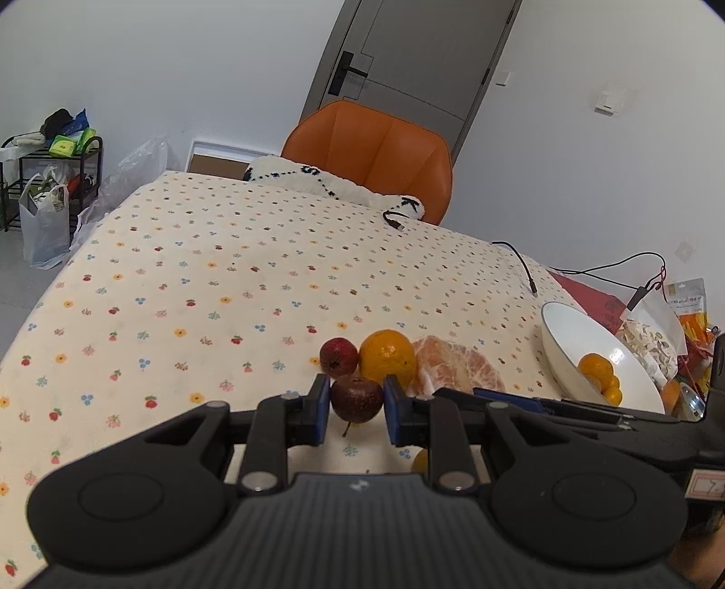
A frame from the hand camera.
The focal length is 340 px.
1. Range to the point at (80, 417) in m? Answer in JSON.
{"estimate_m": 0.118}
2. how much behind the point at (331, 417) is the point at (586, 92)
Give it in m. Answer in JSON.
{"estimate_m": 0.742}
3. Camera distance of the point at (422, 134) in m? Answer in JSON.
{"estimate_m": 0.886}
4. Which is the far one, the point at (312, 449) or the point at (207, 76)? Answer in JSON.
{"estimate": "point at (207, 76)"}
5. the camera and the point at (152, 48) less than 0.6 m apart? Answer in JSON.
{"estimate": false}
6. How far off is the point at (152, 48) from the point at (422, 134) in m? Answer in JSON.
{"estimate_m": 1.356}
